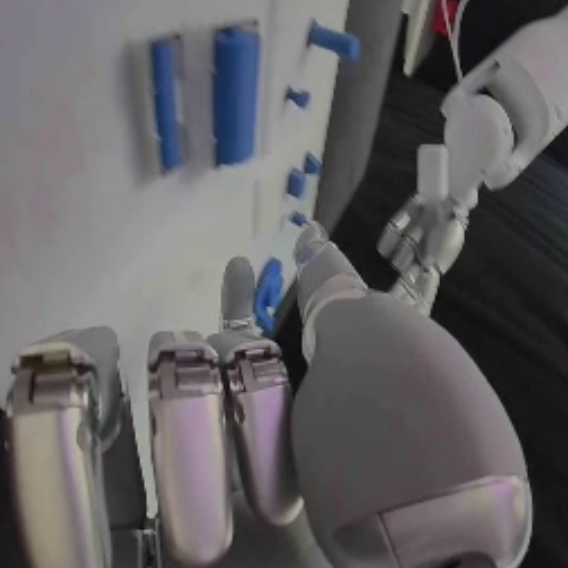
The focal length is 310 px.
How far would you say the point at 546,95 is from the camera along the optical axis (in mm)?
227

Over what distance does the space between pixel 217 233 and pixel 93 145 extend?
5.05 inches

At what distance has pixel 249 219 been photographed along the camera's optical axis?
27.6 cm

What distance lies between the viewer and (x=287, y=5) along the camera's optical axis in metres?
0.190

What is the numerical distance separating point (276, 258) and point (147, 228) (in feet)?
0.728

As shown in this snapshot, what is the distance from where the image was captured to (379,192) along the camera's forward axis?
4.147 feet

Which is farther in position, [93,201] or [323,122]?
[323,122]

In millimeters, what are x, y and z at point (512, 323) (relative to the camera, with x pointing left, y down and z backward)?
(-790, 103, -856)

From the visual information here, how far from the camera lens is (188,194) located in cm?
18.8

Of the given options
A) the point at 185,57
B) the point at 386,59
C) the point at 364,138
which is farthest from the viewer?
the point at 364,138

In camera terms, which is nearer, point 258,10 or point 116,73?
point 116,73

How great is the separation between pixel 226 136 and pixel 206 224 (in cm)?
6.9

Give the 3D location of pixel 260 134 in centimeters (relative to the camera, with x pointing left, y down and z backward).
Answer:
(2.0, -9.7, -23.5)

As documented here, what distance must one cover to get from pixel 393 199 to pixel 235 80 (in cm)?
122.7

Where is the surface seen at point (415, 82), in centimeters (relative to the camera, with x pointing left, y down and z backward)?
(-100.8, -128.6, -204.1)

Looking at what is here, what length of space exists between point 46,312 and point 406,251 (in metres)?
0.361

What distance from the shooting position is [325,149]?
0.426 m

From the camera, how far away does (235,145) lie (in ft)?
0.545

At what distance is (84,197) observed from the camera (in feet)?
0.389

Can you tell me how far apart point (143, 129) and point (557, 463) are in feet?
3.679

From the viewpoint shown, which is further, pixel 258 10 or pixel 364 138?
pixel 364 138

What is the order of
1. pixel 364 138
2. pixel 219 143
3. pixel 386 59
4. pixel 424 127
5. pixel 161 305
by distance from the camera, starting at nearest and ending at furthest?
pixel 219 143 < pixel 161 305 < pixel 386 59 < pixel 364 138 < pixel 424 127

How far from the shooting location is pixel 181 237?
19.8 cm
